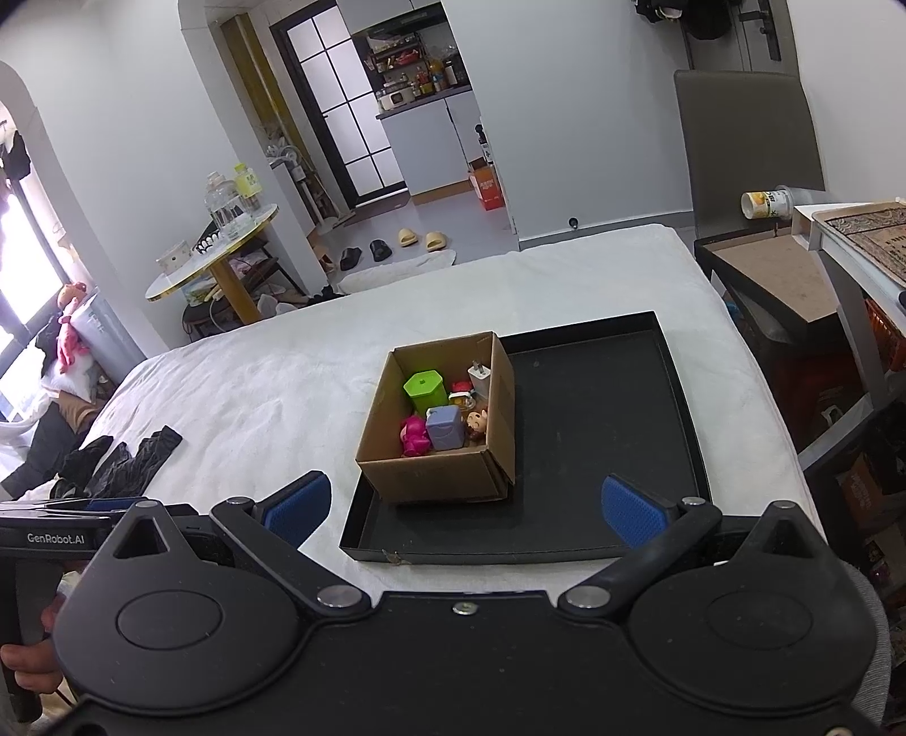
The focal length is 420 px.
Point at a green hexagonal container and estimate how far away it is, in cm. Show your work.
Location: (424, 388)
Opposite edges: (410, 400), (443, 383)
Apparent size = √((443 - 410)² + (400 - 383)²) = 37 px
True size ≈ 4.9 cm
Distance = focal length × true size / apparent size = 420 × 4.9 / 37 = 55.6 cm
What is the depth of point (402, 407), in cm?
56.6
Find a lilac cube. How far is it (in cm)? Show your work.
Location: (446, 426)
Opposite edges: (427, 430), (464, 425)
Apparent size = √((464 - 427)² + (430 - 425)²) = 37 px
True size ≈ 4.6 cm
Distance = focal length × true size / apparent size = 420 × 4.6 / 37 = 52.2 cm
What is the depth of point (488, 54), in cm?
130.5
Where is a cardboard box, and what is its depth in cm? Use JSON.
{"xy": [435, 476], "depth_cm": 43.0}
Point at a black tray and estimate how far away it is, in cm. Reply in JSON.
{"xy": [600, 419], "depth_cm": 50.0}
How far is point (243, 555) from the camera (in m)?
0.07
